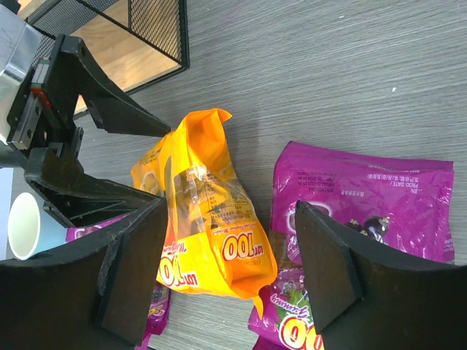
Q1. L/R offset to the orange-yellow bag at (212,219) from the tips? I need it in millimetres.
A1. Left: 14 millimetres.

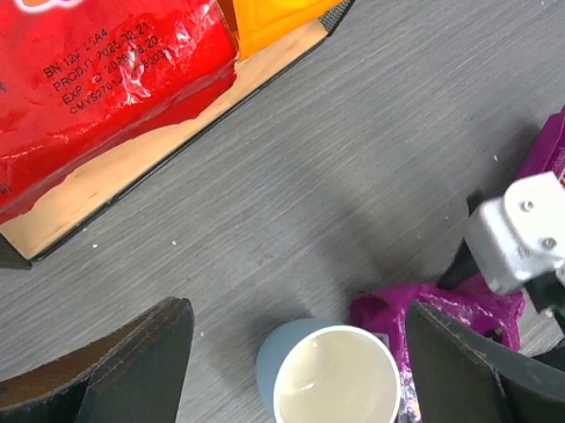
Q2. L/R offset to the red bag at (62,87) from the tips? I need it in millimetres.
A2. Left: 65 millimetres.

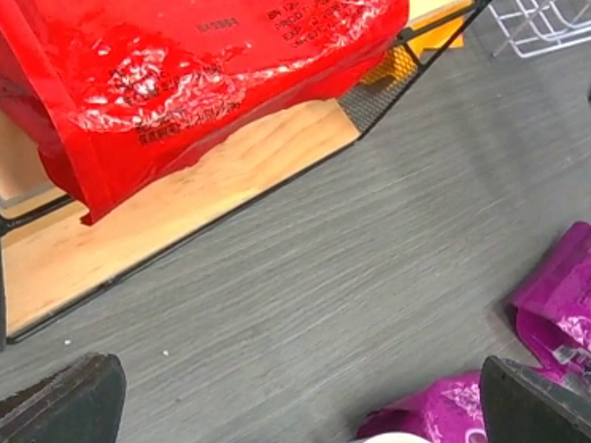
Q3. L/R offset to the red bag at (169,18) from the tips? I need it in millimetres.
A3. Left: 37 millimetres.

